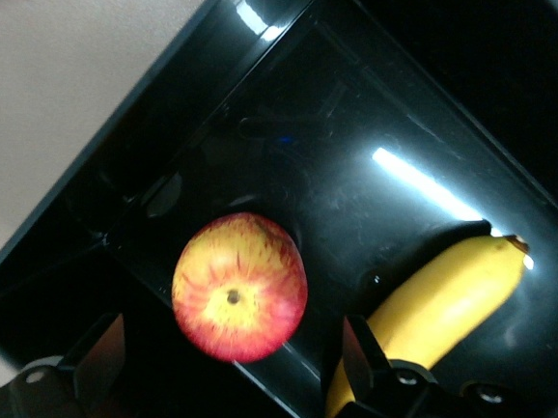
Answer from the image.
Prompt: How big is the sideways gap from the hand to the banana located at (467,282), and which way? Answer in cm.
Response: right: 12.3 cm

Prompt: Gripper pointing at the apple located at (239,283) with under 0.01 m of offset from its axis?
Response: no

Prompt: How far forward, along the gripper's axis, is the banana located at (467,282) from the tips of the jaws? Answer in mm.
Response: 36 mm

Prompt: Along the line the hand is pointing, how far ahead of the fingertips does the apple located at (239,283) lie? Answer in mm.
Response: 11 mm

